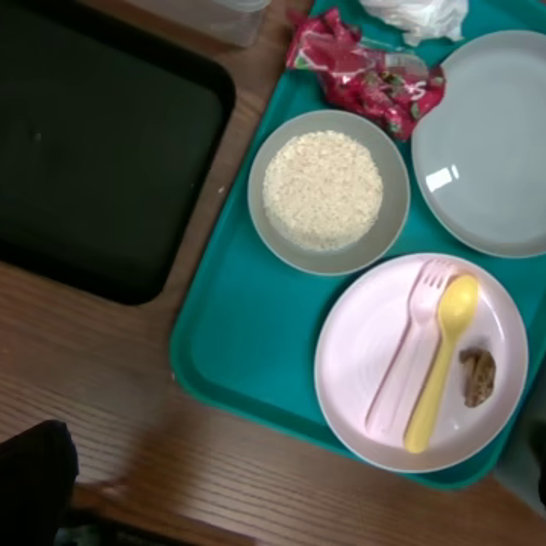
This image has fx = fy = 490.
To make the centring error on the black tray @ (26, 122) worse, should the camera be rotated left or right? Right.
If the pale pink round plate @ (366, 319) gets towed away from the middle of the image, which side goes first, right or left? Right.
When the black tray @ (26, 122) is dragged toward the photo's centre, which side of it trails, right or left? Left.
